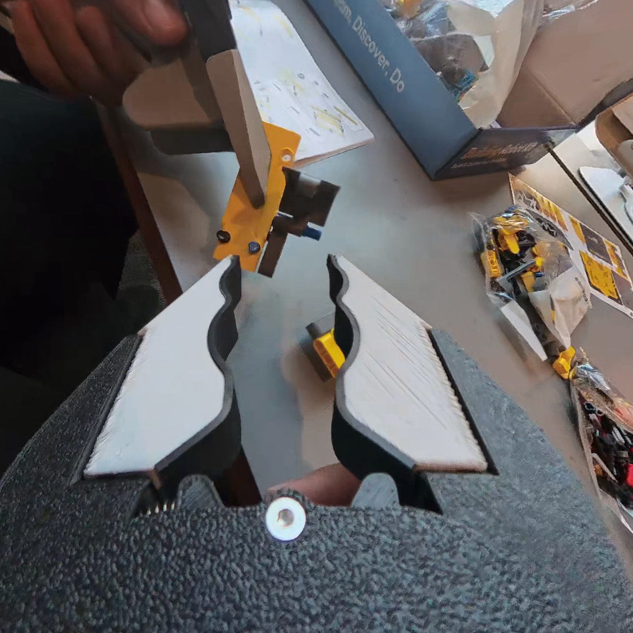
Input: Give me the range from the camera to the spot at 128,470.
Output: about 61 millimetres
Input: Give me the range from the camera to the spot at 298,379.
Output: about 181 millimetres
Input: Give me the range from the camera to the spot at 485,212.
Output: about 353 millimetres
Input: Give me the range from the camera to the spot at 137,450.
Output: about 64 millimetres
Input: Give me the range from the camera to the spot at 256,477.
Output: about 152 millimetres
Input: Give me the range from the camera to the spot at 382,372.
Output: about 85 millimetres
